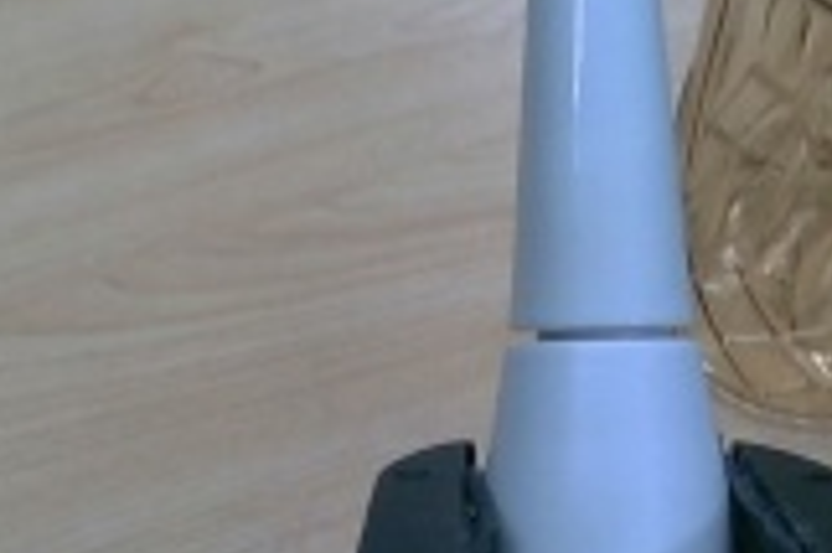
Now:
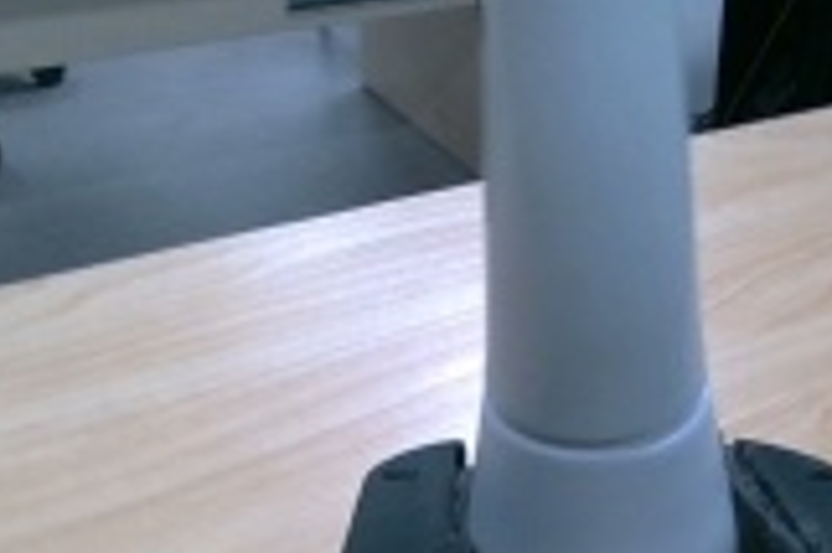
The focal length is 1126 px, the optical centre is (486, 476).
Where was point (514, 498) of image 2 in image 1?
moved
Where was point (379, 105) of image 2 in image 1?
out of view
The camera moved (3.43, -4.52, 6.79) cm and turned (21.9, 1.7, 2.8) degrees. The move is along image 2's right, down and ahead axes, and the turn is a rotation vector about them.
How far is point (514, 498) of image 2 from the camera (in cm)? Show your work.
In image 1: it moved, so can't triangulate
Estimated depth ~ 8.9 cm
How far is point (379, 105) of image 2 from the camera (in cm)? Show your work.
In image 1: out of view, so can't triangulate
Estimated depth ~ 186.6 cm
